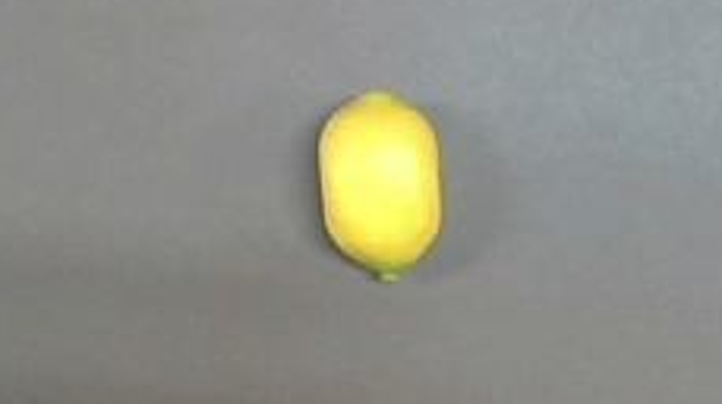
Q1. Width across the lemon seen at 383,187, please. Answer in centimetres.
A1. approx. 6 centimetres

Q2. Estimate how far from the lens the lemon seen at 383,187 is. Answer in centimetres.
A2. approx. 57 centimetres

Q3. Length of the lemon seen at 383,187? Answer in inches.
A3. approx. 4 inches

